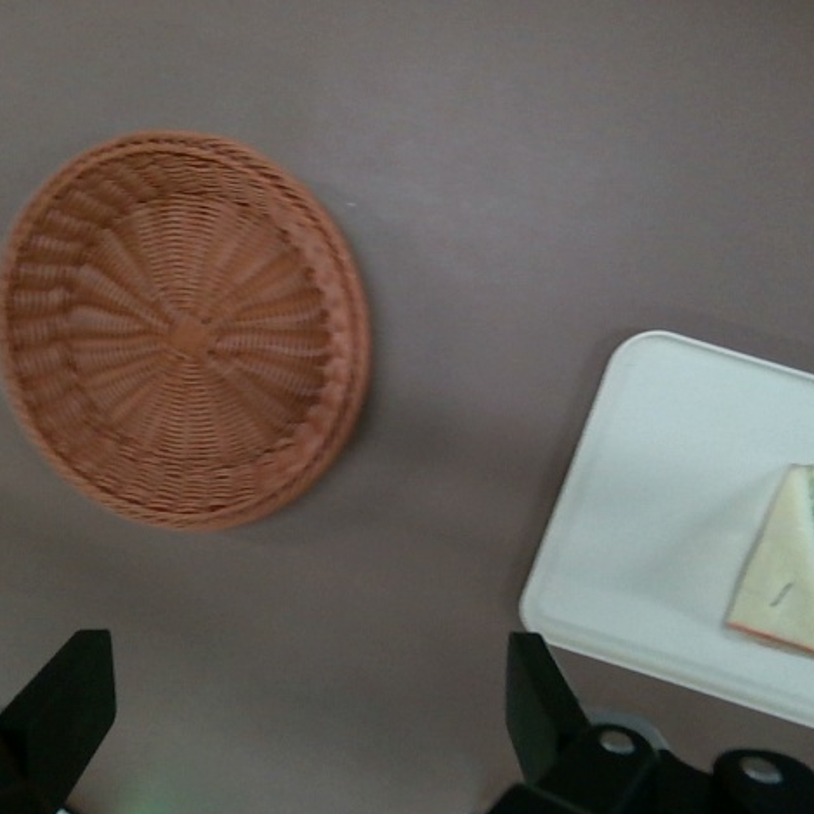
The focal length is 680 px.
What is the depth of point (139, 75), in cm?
51.2
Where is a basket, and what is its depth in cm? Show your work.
Location: (181, 316)
Edges: (182, 134), (182, 528)
Apparent span = 528 − 134 = 394 px
True span ≈ 28.8 cm
Depth = focal length × true span ÷ apparent span = 680 × 28.8 ÷ 394 = 49.7 cm
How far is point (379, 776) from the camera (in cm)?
60.8
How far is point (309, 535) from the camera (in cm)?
56.9
